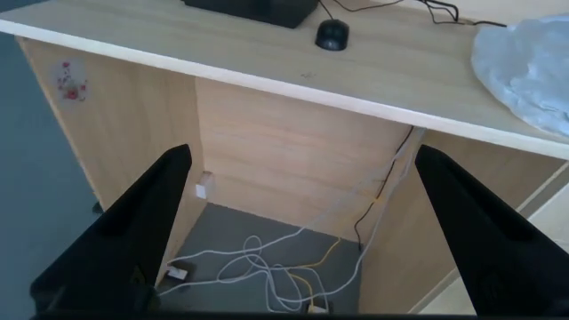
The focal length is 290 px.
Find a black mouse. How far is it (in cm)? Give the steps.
Pixel: (332, 35)
Endpoints: (318, 32), (347, 37)
Size in pixels = sqrt((347 - 318)^2 + (37 - 32)^2) = 29 px
Real size ≈ 4.8 cm
Distance from the camera = focal length * real size / size in pixels = 290 * 4.8 / 29 = 48.0 cm
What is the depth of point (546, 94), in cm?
37.7
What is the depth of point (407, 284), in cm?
79.8
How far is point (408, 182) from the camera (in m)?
0.95
